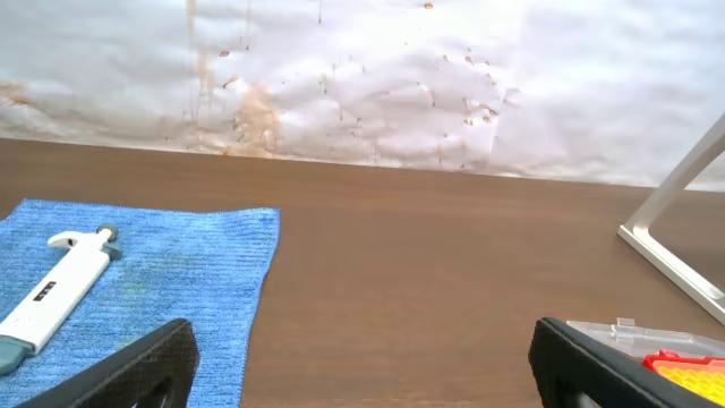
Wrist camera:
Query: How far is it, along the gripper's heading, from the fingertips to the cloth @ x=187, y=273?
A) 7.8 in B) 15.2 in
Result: A
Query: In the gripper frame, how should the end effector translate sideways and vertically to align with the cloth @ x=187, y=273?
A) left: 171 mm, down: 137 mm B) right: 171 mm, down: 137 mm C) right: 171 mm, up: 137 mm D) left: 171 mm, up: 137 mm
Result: A
